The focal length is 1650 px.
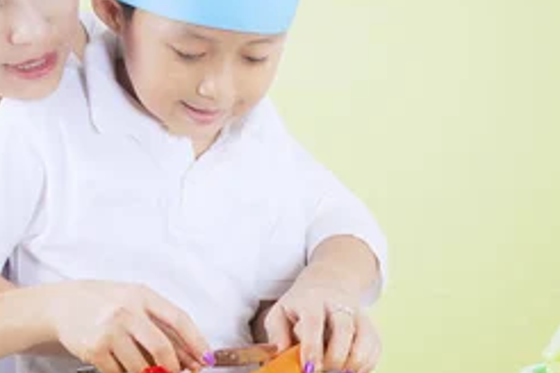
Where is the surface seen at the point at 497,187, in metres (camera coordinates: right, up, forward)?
(0.59, 0.00, 4.57)

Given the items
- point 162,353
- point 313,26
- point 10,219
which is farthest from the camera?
point 313,26

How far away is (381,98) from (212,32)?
2005 millimetres

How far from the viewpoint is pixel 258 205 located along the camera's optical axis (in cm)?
279

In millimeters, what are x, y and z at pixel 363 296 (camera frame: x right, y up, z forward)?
(133, -177, 2686)

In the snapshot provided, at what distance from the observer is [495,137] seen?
4531mm

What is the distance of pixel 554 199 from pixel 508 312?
1.10 feet

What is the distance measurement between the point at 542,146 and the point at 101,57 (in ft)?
7.01

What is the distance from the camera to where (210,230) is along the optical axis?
9.00 feet

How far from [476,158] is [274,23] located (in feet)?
7.07

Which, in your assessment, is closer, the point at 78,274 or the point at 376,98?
the point at 78,274

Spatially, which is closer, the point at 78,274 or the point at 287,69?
the point at 78,274

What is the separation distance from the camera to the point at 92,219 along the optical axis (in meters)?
2.67

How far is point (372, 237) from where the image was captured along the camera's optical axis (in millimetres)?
2799

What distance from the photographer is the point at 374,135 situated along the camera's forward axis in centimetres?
443

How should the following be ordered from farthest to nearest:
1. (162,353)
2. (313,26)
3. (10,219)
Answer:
(313,26) → (10,219) → (162,353)

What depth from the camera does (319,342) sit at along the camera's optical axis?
2.31 metres

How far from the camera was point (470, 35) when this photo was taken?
4426 millimetres

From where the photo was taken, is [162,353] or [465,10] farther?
[465,10]

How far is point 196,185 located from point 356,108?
1704 millimetres

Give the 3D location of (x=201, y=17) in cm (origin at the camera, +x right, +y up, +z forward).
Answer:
(-11, 25, 241)

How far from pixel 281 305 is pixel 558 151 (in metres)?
2.26

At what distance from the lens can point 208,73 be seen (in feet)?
8.06
